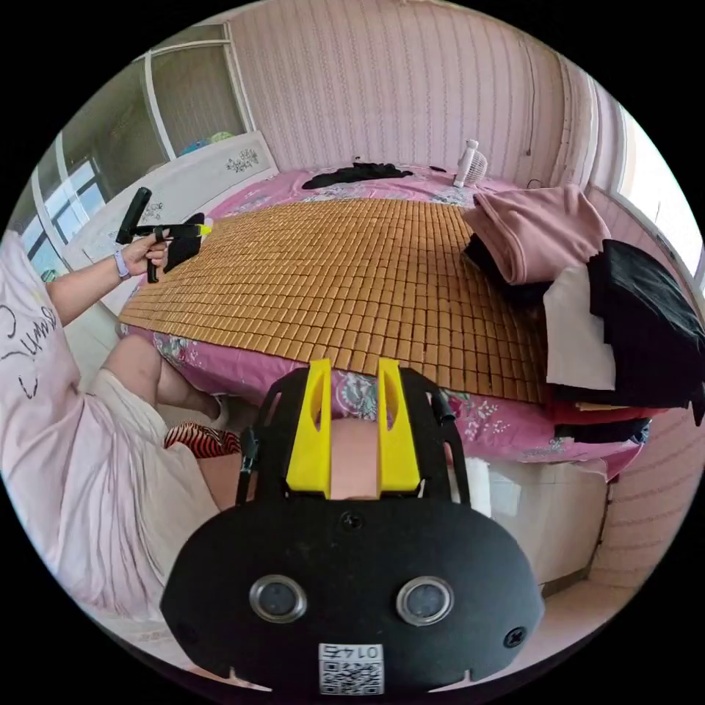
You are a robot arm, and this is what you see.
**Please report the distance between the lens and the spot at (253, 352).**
43.0 cm

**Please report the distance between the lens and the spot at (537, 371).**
32.0 cm

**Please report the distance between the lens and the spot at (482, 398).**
31.7 cm

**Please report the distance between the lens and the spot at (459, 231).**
60.0 cm

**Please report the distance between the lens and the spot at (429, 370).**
35.5 cm

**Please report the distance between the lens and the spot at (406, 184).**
93.3 cm

